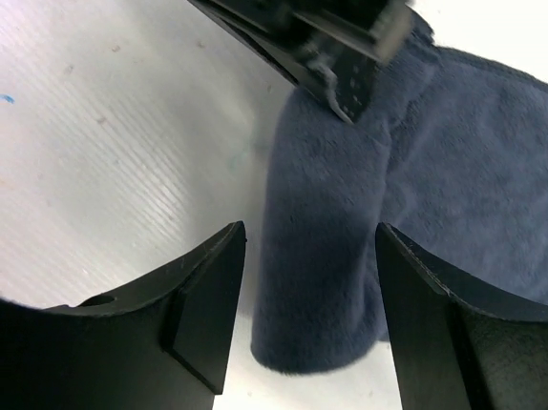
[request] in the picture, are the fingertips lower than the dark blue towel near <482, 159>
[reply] yes
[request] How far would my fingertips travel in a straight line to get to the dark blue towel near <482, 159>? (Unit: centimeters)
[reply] 11
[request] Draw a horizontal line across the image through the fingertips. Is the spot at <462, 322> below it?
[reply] yes
